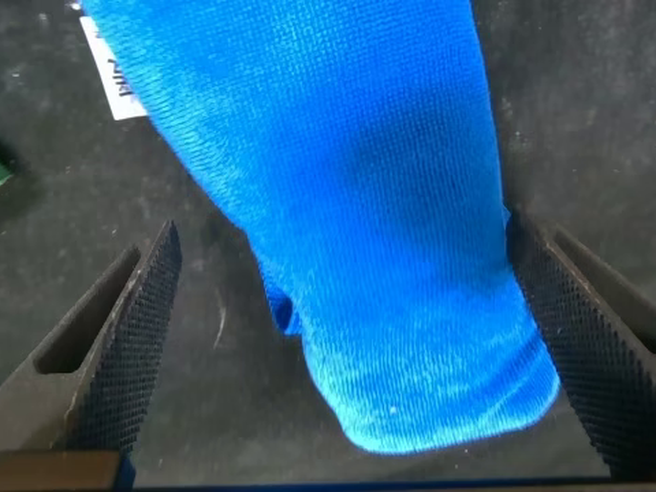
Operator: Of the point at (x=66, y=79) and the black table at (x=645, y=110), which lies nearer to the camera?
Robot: the point at (x=66, y=79)
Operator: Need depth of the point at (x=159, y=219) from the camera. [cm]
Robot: roughly 14.6 centimetres
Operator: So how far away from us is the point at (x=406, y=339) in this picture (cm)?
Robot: roughly 11.9 centimetres
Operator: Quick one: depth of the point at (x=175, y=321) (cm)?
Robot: roughly 16.4 centimetres
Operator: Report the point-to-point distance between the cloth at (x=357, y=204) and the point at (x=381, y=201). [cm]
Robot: roughly 0.6 centimetres
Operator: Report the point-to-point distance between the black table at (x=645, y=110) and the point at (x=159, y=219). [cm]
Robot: roughly 18.5 centimetres
